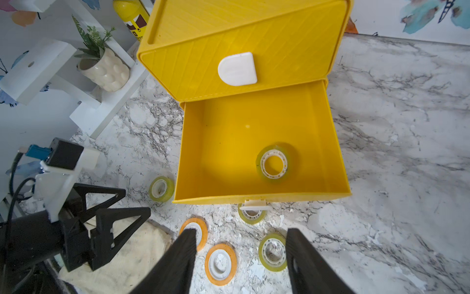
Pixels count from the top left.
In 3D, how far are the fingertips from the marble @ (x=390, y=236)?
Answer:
267 mm
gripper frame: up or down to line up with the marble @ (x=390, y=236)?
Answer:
down
